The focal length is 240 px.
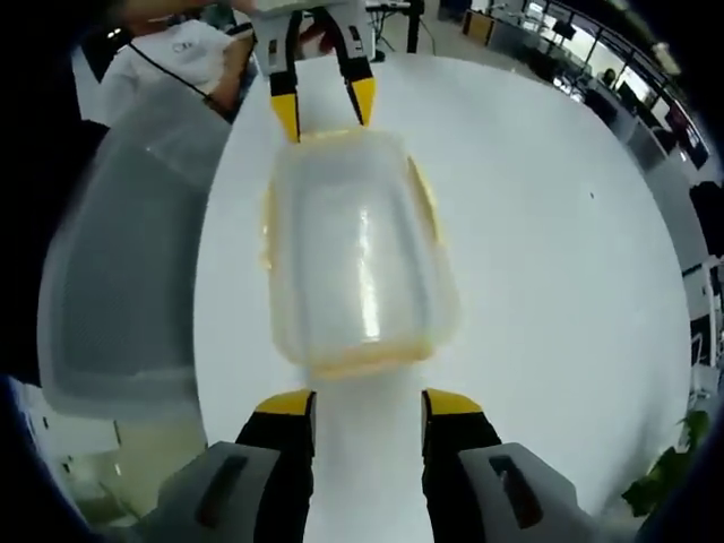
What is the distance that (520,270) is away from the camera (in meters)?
0.214

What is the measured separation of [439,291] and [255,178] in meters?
0.249

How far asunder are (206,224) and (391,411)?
0.283 m

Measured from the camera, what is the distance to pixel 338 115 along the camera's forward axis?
0.291m

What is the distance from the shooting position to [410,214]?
0.234 meters

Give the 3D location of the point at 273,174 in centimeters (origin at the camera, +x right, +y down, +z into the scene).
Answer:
(-11.2, -12.6, 25.6)

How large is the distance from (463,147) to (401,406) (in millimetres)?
314

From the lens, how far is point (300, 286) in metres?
0.212

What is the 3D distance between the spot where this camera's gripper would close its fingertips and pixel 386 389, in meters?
0.067

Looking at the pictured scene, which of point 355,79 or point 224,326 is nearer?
point 355,79

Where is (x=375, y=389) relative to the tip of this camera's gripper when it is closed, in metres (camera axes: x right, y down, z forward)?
(-0.004, 0.036, 0.056)

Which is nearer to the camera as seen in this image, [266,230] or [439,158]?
[266,230]

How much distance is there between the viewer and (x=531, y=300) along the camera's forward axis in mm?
204

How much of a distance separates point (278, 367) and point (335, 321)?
65 millimetres

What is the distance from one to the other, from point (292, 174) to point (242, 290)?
5.66 inches

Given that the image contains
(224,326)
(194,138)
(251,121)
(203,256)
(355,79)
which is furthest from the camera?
(251,121)

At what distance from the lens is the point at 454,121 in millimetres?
290

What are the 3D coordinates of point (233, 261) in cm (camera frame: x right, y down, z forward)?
(-13.7, -1.8, 22.1)

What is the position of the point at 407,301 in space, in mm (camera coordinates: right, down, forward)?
(36, 20, 207)

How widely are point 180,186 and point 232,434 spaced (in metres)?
0.305

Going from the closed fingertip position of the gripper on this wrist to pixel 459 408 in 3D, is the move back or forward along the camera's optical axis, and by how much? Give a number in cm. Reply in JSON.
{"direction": "back", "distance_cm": 4.4}

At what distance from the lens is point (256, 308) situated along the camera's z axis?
206mm

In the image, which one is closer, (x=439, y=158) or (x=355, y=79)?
(x=355, y=79)

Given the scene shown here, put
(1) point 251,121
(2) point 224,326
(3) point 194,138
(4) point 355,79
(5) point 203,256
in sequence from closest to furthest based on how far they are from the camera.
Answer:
(4) point 355,79
(2) point 224,326
(5) point 203,256
(3) point 194,138
(1) point 251,121

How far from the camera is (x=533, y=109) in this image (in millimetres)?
336

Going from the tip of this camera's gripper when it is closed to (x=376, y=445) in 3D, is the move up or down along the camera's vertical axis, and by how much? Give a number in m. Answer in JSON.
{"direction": "down", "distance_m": 0.085}

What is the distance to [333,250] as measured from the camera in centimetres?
22.2
